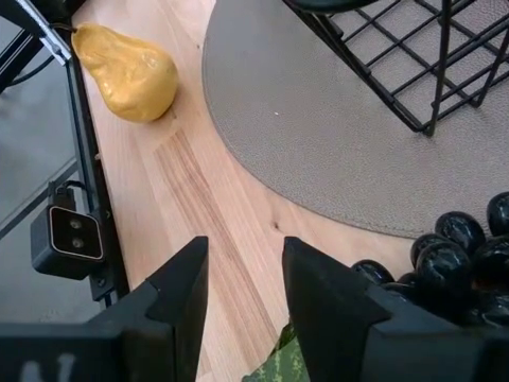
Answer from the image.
* **the dark grapes located at (472, 266) left or right of hand:** Right.
* **the dark grapes located at (472, 266) distance from lens:** 11.5 cm.
* **vertical error from the gripper axis to the dark grapes located at (472, 266), wrist view:** Down: 0.9 cm.
